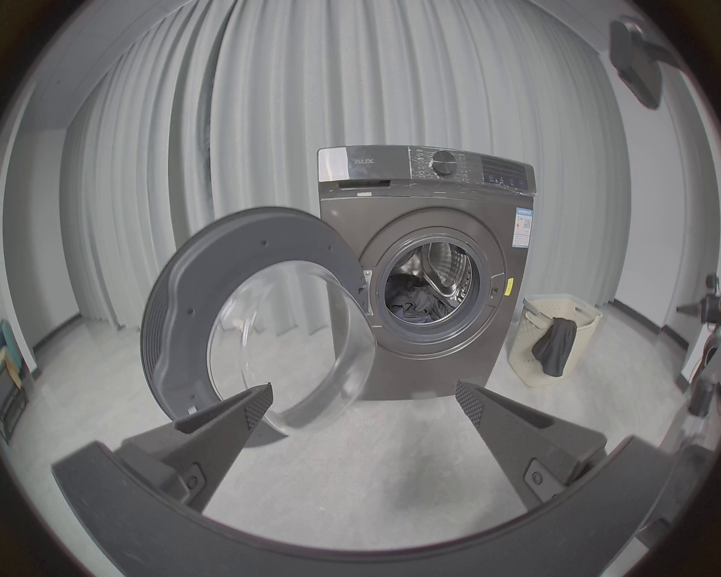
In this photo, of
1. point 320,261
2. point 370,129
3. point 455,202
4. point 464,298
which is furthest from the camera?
point 370,129

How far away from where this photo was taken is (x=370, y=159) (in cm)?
40.1

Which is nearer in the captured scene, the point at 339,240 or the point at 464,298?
the point at 339,240

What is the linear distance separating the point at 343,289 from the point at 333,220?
188mm

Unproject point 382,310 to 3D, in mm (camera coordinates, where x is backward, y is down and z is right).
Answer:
(-548, 68, 64)

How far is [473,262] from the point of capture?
0.499 meters

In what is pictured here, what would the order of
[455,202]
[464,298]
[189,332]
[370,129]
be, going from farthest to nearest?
[370,129] → [464,298] → [455,202] → [189,332]

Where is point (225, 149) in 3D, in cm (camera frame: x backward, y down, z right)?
(-75.3, -70.9, -69.4)

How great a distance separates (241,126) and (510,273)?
4.300ft

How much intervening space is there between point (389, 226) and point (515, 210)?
0.356m

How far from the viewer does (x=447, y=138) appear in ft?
2.494

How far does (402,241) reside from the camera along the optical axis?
1.580ft

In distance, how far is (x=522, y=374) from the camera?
687 millimetres

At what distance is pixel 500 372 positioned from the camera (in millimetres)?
766

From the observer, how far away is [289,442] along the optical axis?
1.736 feet

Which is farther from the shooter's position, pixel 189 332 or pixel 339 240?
pixel 339 240

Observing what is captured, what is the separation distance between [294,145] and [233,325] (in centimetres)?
92.7

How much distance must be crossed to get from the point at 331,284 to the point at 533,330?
33.31 inches

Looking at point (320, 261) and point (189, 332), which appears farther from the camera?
point (320, 261)

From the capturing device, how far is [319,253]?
335mm

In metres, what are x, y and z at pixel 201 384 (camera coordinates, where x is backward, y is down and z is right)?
(-0.201, 0.131, -0.213)

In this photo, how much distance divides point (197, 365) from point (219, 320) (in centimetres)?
6.9

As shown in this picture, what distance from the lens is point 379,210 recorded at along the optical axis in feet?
1.463
